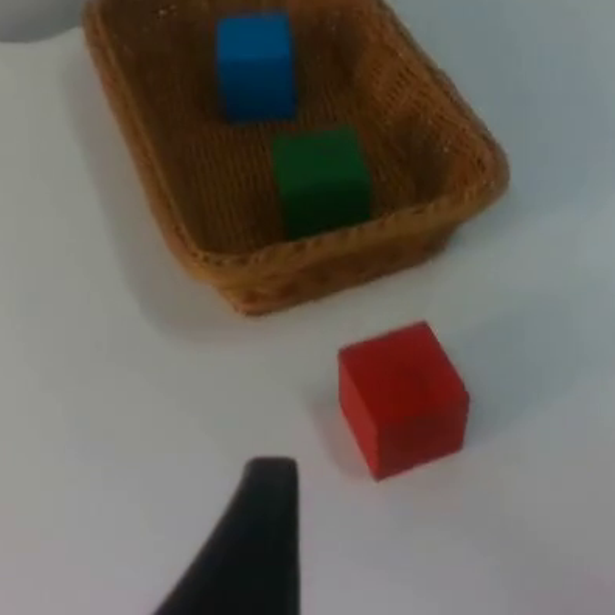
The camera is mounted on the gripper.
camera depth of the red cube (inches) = 18
